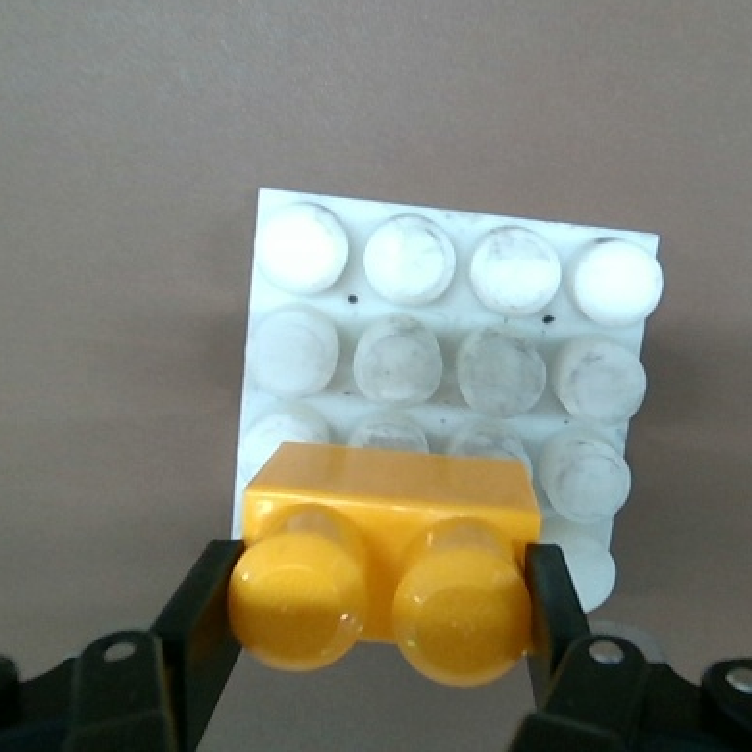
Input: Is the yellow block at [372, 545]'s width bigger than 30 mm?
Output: Yep.
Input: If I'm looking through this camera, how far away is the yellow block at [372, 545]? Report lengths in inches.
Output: 5.9
